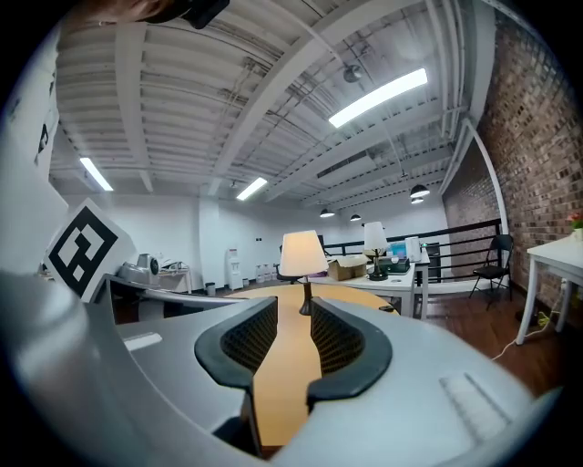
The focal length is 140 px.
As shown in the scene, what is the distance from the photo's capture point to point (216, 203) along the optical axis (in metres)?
3.606

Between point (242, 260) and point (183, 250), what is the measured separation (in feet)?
5.527

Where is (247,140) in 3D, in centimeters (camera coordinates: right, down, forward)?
(-80.6, -160.2, 216.5)

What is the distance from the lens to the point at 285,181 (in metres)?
3.786

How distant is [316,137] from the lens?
2263 mm

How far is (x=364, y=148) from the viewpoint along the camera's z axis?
211.4 centimetres

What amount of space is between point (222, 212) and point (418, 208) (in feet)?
20.386

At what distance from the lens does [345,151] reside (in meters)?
2.377

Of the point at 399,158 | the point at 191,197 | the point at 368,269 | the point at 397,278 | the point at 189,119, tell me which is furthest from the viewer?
the point at 191,197

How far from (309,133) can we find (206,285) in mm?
4050

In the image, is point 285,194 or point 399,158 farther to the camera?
point 285,194

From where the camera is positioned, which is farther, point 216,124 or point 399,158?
point 399,158

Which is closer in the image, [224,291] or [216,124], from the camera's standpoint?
[216,124]

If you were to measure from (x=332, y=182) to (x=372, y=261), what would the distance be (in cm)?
288.6

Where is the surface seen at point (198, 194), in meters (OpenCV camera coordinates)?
(-2.656, -0.990, 3.389)

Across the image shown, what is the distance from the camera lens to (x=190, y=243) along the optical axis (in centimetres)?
314.6

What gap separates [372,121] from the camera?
1.825 meters

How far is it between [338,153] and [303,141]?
0.738m

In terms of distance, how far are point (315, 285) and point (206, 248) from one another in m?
3.357

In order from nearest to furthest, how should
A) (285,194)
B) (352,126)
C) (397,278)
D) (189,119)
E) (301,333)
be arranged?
(301,333), (397,278), (189,119), (352,126), (285,194)

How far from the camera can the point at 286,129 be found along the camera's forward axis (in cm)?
201.3

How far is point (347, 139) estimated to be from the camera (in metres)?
2.321

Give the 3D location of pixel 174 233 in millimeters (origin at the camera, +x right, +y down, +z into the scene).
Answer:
(-3008, 85, 2888)
